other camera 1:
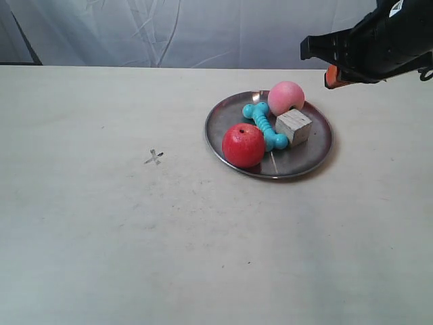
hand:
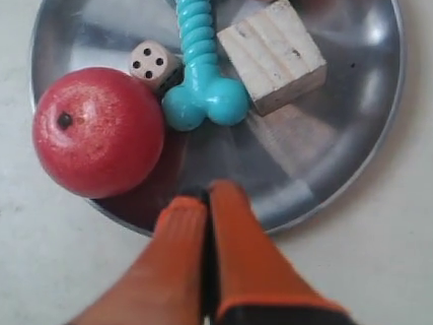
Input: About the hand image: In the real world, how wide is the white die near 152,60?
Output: 2.6cm
